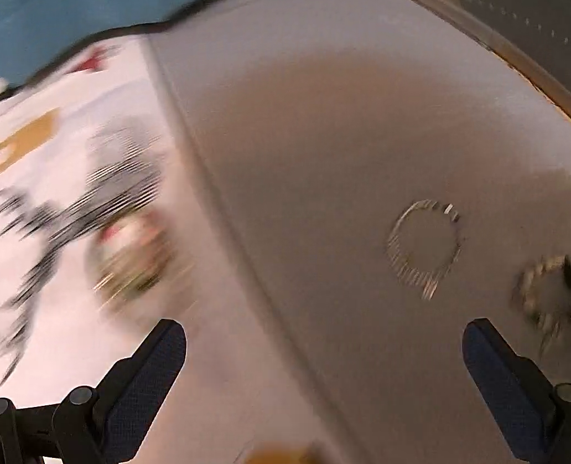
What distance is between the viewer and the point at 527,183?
0.221 metres

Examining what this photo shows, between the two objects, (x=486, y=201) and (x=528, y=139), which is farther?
(x=528, y=139)

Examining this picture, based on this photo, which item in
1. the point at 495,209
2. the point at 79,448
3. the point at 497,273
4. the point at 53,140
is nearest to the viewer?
the point at 79,448

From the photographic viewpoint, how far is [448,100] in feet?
0.875

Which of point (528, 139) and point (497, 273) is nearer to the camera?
point (497, 273)

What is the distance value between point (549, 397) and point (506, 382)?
0.014 meters

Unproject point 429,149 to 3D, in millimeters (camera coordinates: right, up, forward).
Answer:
(110, 64, 241)

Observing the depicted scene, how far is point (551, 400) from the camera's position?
0.179 ft

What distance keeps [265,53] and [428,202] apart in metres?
0.221

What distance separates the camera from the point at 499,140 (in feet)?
0.796

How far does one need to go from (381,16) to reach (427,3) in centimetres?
9.6

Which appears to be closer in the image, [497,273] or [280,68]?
[497,273]

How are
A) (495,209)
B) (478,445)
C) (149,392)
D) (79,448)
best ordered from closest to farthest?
(79,448) < (149,392) < (478,445) < (495,209)

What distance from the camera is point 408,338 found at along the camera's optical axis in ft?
0.585

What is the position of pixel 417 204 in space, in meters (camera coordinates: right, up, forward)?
(0.089, 0.019, 0.219)

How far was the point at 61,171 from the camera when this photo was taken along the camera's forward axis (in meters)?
0.257

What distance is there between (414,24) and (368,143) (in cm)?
22.1

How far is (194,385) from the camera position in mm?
174

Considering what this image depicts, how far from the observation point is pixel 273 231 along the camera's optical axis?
21.6 centimetres

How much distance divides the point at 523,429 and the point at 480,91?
31.5cm

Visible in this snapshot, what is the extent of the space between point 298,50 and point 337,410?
317 millimetres

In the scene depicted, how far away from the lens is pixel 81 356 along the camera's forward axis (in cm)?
18.2

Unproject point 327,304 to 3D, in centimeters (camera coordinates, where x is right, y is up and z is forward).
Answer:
(2.3, -4.1, 19.2)
